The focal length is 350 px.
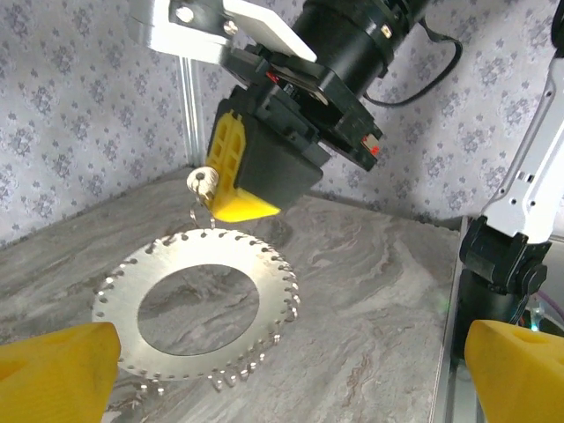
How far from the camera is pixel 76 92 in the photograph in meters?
0.687

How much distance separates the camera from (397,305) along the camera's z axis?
0.500 meters

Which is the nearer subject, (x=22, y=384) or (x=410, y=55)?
(x=22, y=384)

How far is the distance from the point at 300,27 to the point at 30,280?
570 millimetres

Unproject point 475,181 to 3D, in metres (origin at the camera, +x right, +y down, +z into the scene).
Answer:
(0.391, -0.062, 0.711)

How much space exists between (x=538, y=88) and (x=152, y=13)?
0.697 metres

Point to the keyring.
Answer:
(116, 304)

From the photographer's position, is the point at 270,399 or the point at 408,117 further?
the point at 408,117

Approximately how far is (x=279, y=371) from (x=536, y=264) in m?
0.317

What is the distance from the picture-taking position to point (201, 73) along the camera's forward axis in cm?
91.5

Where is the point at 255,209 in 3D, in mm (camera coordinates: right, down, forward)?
(-18, -2, 203)

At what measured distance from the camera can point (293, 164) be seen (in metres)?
0.193

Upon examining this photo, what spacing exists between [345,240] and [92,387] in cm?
58.9

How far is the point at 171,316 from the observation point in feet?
1.548

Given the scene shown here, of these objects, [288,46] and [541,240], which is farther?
[541,240]

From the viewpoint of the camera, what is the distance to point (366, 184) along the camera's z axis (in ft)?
2.718

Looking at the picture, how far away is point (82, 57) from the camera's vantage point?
26.86 inches

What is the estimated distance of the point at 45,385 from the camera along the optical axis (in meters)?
0.068
